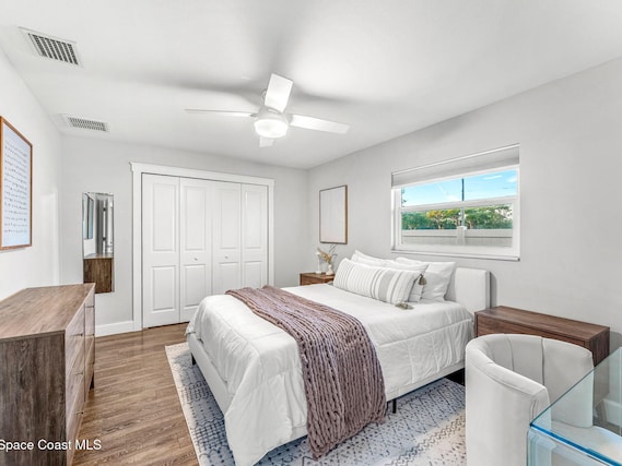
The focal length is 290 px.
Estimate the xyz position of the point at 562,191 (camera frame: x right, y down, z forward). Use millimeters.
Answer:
(1961, -325, 2319)

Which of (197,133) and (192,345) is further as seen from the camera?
(197,133)

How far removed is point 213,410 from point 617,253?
3.09 meters

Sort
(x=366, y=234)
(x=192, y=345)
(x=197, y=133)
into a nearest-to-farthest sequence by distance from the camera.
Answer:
(x=192, y=345) → (x=197, y=133) → (x=366, y=234)

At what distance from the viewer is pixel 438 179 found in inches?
127

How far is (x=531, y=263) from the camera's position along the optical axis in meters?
2.48

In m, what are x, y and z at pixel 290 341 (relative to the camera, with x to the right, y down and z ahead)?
(-0.14, 0.68, 1.82)

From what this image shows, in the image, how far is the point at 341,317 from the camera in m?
2.22

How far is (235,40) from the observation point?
1.77 meters

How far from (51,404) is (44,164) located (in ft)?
8.22

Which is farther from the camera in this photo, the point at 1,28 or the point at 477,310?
the point at 477,310

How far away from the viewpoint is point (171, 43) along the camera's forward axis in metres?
1.79

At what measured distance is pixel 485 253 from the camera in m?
2.86

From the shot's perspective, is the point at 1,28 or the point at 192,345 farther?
the point at 192,345

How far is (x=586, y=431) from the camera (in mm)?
1279

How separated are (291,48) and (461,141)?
2017mm

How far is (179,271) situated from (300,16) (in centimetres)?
357

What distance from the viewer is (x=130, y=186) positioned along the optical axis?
3761mm

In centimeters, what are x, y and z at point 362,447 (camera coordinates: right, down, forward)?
(32, 135, 182)

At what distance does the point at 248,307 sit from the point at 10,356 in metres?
1.56

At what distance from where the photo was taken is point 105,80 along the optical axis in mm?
2193

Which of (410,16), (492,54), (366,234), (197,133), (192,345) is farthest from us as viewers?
(366,234)

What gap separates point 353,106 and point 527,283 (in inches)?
85.6
